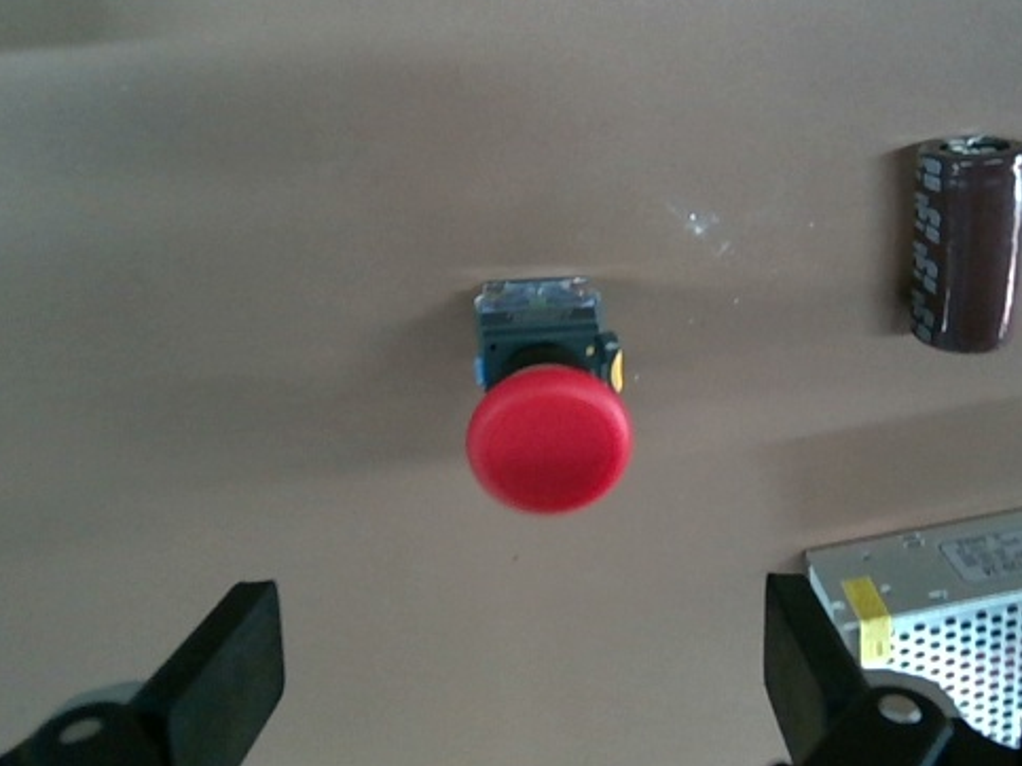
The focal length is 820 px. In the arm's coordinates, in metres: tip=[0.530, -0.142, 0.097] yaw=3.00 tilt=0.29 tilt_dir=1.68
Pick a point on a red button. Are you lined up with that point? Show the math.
Red button: at (549, 436)
Going straight down, the gripper lands at: (525, 500)
Error right in the image ≈ 0.006 m
Error up in the image ≈ 0.017 m
Image right, in the arm's axes = (cos(yaw), sin(yaw)) = (cos(3.00), sin(3.00)) = (-0.990, 0.141)
Image up, in the arm's axes = (-sin(yaw), cos(yaw)) = (-0.141, -0.990)
Move = error right · image right + error up · image up = 0.006 · (-0.990, 0.141) + 0.017 · (-0.141, -0.990) = (-0.008, -0.016) m
New position = tip + move = (0.530, -0.142) + (-0.008, -0.016) = (0.522, -0.158) m
Length of the move = √((-0.008)² + (-0.016)²) = 0.018 m
Lined up (within 0.02 m)? 0.018 < 0.02, so yes
